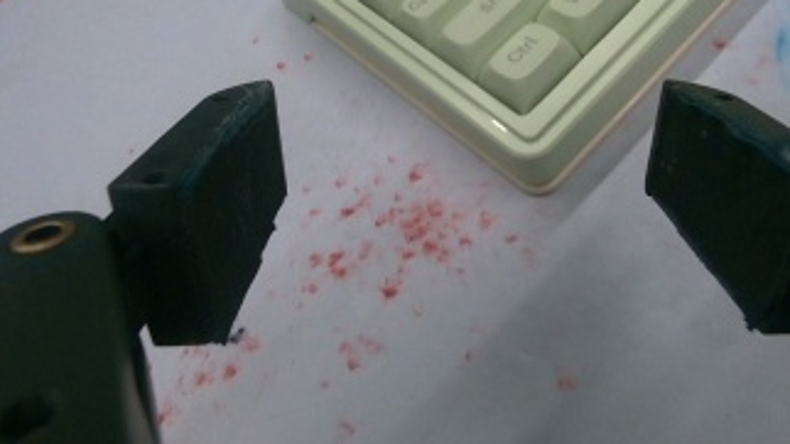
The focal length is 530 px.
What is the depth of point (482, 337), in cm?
13.6
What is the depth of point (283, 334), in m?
0.15
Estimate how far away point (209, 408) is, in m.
0.15
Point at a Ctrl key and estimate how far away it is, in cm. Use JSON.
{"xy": [536, 57], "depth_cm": 13.6}
